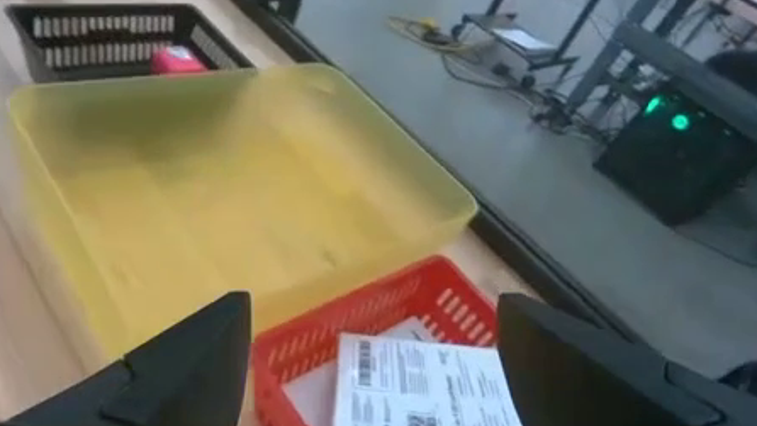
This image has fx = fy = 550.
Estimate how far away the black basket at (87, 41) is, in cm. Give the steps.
Real size ≈ 15.6 cm
Edges: (22, 44), (224, 37)
Apparent size = √((224 - 22)² + (44 - 37)²) = 202 px
Distance from the camera = focal length · real size / apparent size = 550 · 15.6 / 202 = 42.5 cm
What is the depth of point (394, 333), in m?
0.339
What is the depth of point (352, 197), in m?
0.452
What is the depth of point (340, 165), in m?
0.472
